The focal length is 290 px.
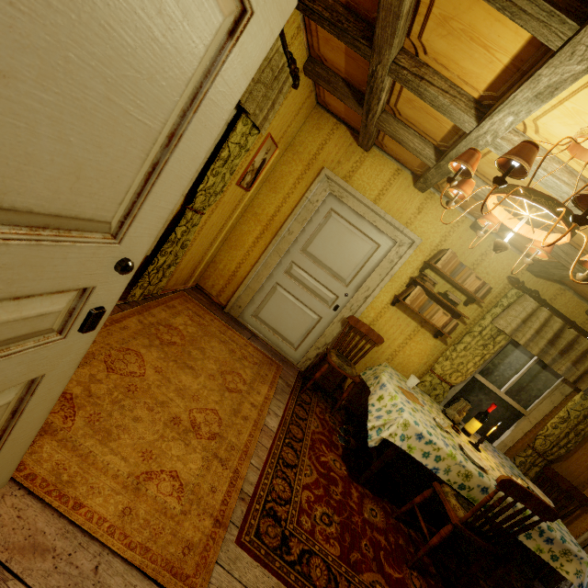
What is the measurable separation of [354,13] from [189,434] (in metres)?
3.05

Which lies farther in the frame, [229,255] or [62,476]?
[229,255]

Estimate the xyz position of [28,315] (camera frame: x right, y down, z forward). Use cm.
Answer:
(-67, 5, 74)

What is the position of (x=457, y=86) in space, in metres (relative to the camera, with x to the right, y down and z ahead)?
(1.06, -1.33, 1.89)

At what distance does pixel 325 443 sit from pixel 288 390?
721mm

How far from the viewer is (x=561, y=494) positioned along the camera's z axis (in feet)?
11.9

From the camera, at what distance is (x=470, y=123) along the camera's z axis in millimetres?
1933

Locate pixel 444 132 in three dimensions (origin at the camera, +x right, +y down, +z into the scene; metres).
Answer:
(1.25, -1.34, 2.44)

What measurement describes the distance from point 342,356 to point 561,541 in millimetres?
2478

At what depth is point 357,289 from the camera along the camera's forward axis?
155 inches

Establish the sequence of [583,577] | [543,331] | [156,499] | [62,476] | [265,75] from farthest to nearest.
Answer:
[543,331] → [583,577] → [265,75] → [156,499] → [62,476]

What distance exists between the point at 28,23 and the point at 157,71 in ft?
0.77

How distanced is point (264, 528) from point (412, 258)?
3181 mm

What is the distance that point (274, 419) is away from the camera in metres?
2.85

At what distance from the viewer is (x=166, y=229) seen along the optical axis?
2.67 meters

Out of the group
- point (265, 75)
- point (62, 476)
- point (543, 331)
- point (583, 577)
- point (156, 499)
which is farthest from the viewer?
point (543, 331)

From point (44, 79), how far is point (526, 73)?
6.74ft

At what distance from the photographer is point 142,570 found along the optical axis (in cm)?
132

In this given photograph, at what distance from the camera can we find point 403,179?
11.9ft

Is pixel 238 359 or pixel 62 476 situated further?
pixel 238 359

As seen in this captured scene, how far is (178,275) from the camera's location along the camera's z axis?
3.54 m

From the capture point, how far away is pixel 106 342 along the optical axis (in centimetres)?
229

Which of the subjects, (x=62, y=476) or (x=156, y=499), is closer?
(x=62, y=476)
